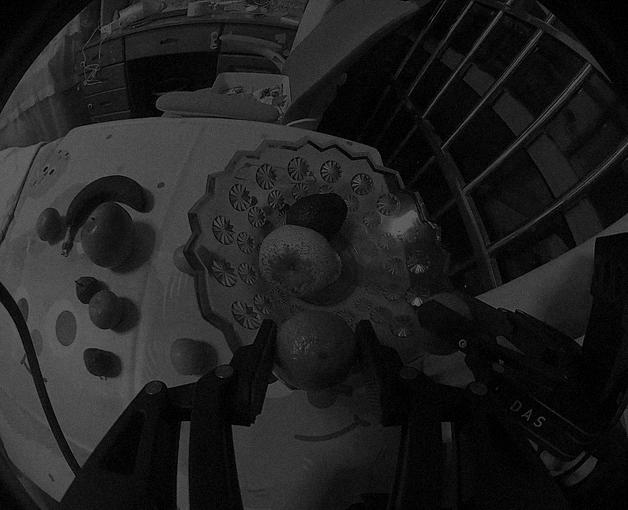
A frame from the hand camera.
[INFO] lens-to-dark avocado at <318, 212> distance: 24.1 centimetres.
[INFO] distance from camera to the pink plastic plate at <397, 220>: 29.1 centimetres.
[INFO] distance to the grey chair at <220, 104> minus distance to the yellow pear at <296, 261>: 12.4 centimetres.
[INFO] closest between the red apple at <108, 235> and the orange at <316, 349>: The orange.
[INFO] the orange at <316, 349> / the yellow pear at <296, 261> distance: 11.6 centimetres.
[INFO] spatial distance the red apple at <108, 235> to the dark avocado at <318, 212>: 21.8 centimetres.
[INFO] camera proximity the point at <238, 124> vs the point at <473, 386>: The point at <473, 386>.
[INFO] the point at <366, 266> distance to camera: 29.5 centimetres.
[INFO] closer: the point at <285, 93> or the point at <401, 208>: The point at <401, 208>.
